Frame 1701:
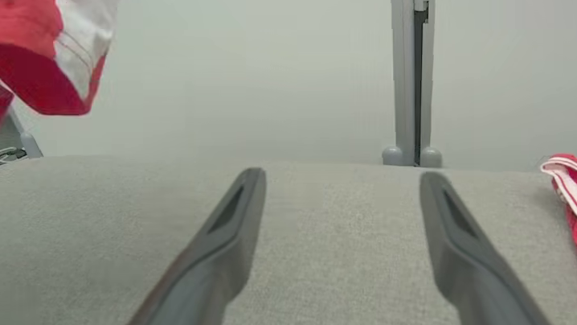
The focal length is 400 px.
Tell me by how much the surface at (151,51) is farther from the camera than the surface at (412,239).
approx. 50.8 cm
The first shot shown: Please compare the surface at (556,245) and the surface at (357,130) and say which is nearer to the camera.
the surface at (556,245)
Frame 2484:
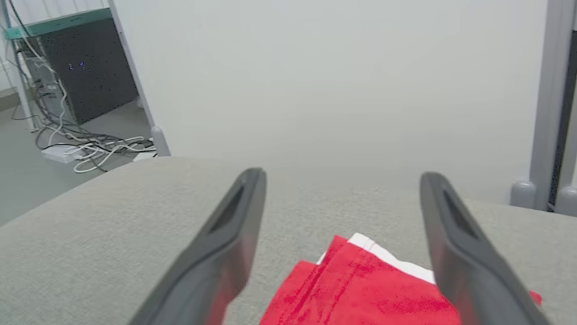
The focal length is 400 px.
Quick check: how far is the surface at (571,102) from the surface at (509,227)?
approx. 31.6 cm
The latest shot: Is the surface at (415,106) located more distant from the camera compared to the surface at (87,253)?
yep
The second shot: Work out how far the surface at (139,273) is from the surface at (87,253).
approx. 8.5 cm
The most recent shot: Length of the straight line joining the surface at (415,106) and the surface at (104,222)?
approx. 50.4 cm
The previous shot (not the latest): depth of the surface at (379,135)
approx. 72.3 cm
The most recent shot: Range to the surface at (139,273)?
approx. 38.3 cm
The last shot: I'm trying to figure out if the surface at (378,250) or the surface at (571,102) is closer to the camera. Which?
the surface at (378,250)
